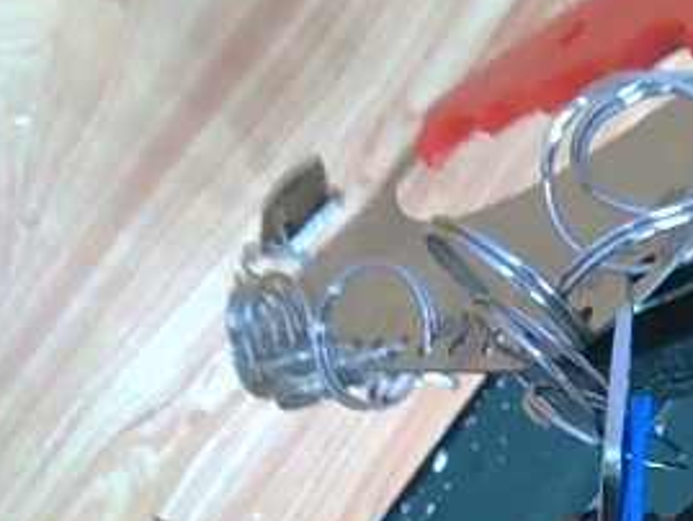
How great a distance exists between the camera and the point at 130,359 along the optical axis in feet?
1.205

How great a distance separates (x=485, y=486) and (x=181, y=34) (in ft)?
0.590

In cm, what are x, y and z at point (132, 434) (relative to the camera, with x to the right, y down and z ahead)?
(-6.5, 5.5, 37.4)

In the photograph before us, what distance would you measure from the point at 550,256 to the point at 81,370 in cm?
26.3

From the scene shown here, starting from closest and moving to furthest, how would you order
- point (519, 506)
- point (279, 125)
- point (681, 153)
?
point (681, 153)
point (279, 125)
point (519, 506)

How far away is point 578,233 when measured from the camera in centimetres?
12.3

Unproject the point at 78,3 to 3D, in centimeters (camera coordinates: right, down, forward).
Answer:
(-6.9, -6.8, 33.8)

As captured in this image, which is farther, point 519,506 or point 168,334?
point 519,506

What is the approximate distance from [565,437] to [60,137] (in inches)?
7.50

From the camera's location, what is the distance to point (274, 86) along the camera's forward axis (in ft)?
1.157

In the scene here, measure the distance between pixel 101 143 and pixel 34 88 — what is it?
0.070ft

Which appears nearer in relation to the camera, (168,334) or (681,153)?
(681,153)

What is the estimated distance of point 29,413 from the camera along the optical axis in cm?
36.6

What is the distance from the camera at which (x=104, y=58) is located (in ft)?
1.126

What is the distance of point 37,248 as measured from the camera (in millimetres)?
354

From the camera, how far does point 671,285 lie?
0.128m

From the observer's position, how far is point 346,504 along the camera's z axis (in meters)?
0.394

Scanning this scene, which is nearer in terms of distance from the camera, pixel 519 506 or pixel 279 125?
pixel 279 125

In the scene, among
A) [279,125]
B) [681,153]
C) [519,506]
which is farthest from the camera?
[519,506]

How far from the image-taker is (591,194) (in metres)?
0.122

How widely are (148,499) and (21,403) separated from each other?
0.049m

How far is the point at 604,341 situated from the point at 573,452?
28.9cm

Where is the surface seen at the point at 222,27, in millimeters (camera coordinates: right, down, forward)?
(-32, -65, 346)
